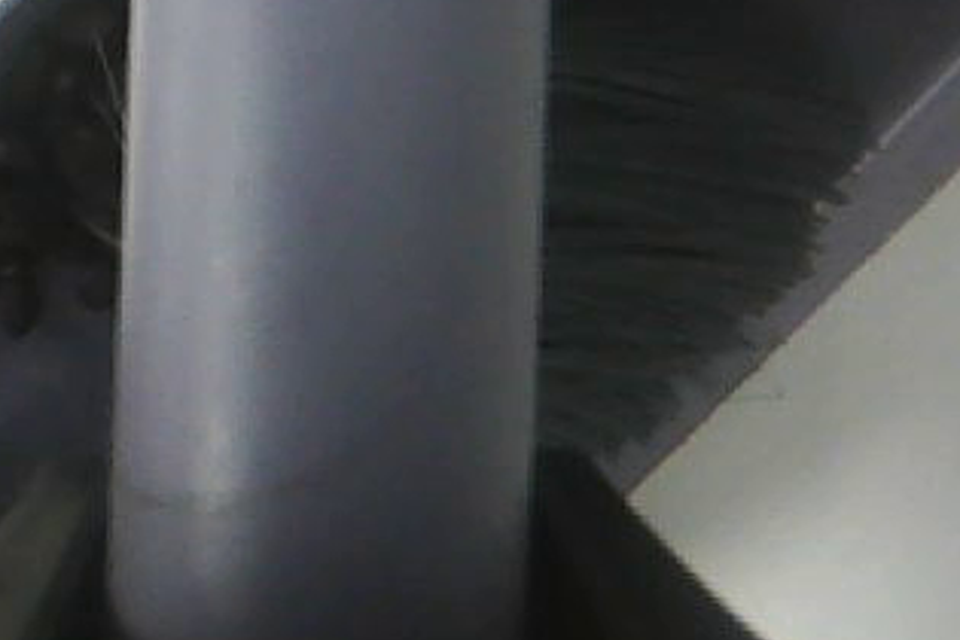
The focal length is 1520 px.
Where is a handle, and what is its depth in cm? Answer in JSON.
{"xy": [321, 102], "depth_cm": 9.5}
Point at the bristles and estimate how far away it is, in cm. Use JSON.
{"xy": [687, 208], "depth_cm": 18.7}
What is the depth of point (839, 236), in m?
0.182
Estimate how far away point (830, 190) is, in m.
0.182
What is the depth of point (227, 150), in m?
0.097
